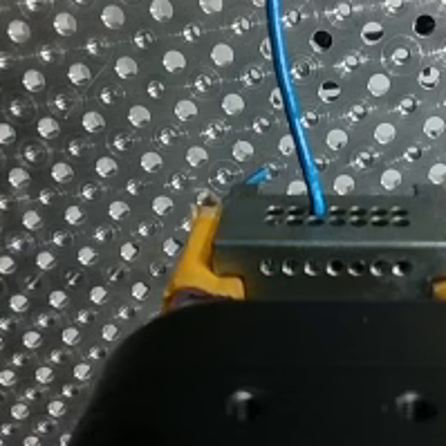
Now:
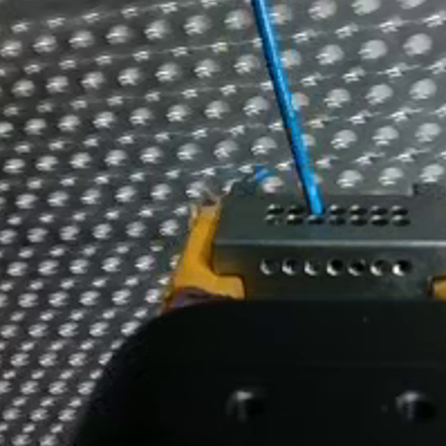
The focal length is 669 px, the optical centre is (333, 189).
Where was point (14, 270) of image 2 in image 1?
out of view
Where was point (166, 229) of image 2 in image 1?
out of view
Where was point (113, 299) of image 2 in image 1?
out of view
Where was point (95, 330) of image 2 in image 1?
out of view
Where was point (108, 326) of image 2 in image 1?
out of view
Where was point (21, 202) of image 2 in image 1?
out of view
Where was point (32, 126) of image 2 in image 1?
out of view
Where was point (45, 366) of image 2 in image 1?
out of view
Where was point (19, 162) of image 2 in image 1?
out of view
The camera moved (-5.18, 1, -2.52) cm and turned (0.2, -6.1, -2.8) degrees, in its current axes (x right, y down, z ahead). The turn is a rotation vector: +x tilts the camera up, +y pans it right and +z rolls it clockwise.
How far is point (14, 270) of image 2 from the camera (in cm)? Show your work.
Same point in image 1: out of view, so can't triangulate
Depth ≈ 38.6 cm
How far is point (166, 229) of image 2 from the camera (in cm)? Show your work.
Same point in image 1: out of view, so can't triangulate
Depth ≈ 35.6 cm
